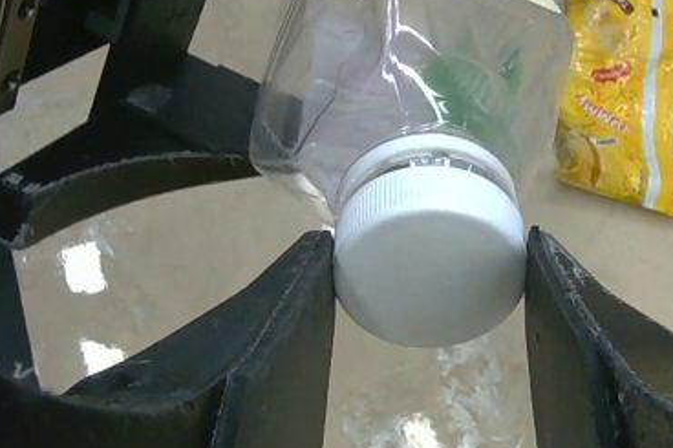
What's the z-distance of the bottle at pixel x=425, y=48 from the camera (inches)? around 6.8 inches
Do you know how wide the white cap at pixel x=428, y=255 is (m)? around 0.036 metres
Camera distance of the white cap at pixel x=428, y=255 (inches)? around 5.4 inches
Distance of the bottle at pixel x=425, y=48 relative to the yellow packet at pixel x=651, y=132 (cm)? around 45.1 centimetres
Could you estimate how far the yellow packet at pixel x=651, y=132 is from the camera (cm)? around 58.7 centimetres
